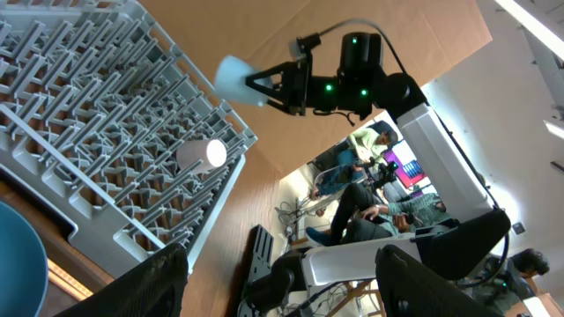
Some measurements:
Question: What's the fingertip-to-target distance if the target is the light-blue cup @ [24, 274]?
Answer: 14.1 inches

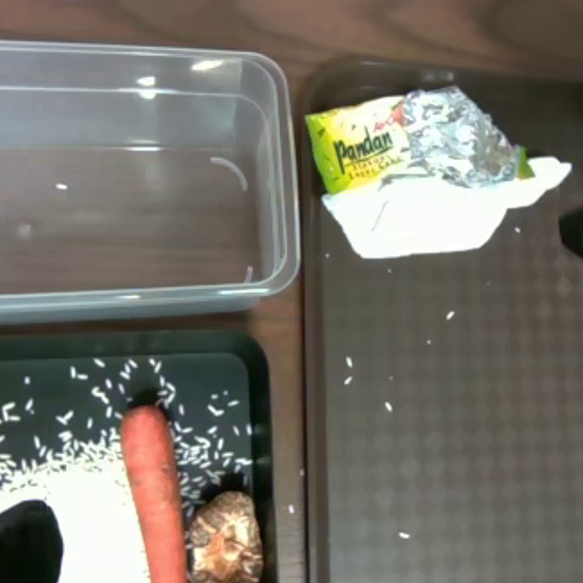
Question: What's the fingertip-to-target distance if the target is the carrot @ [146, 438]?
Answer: 10.2 inches

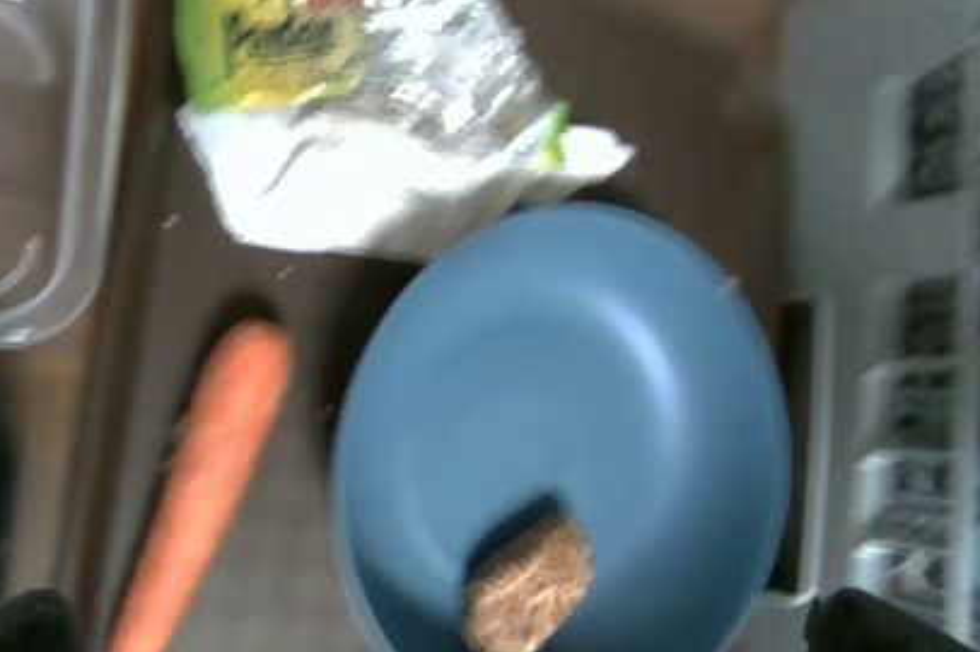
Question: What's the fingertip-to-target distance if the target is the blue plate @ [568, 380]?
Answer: 10.0 inches

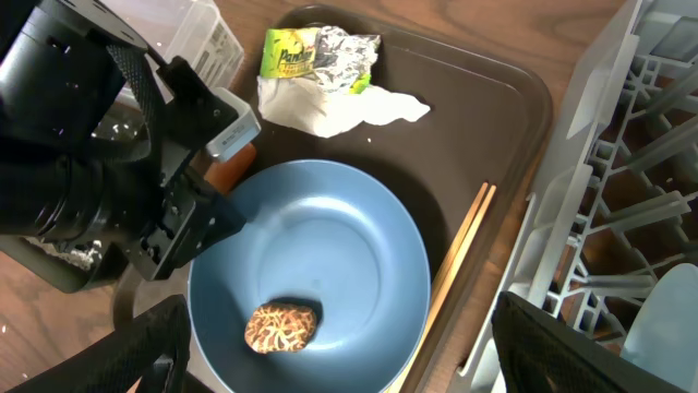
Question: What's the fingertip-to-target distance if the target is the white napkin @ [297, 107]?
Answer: 11.8 inches

